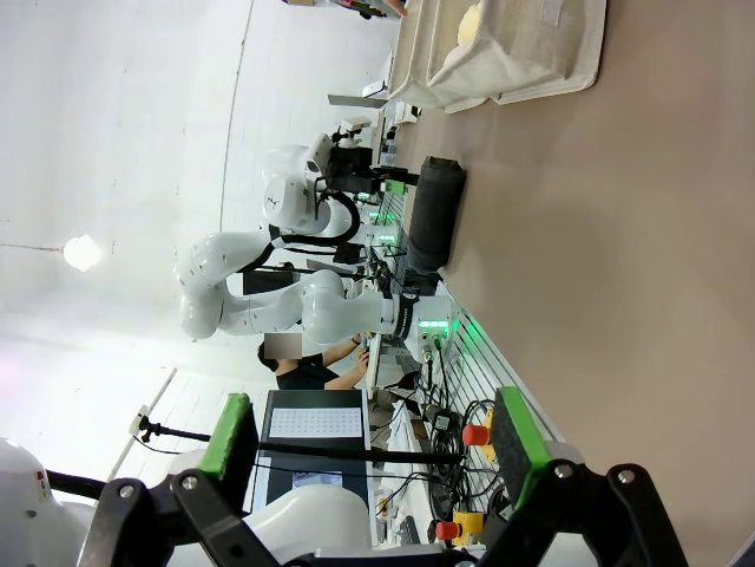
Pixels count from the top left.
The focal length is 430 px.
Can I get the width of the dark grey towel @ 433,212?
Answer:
8.0 centimetres
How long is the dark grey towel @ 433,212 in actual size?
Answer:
21.5 centimetres
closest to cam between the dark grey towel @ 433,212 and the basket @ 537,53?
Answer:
the basket
